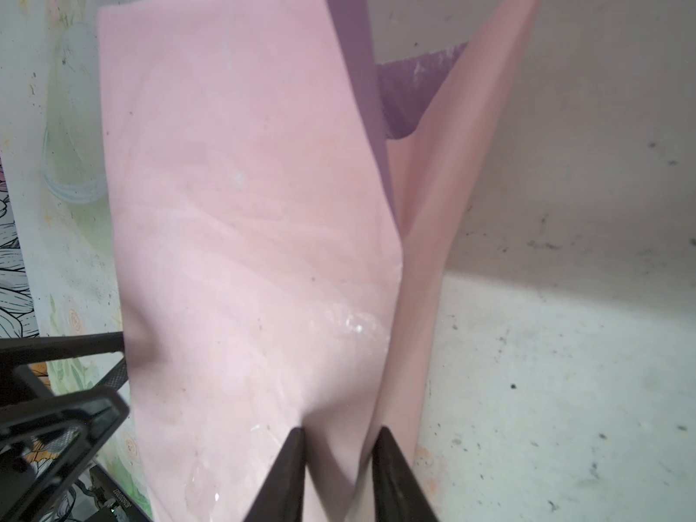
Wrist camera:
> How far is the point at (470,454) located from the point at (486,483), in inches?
Approx. 0.6 in
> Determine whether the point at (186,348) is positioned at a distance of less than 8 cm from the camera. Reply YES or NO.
NO
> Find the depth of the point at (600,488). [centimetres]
Approx. 12.0 cm
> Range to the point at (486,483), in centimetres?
Approx. 14.2 cm
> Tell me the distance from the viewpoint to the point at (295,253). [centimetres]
Approx. 7.2 cm
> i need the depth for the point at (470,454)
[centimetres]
Approx. 14.4 cm
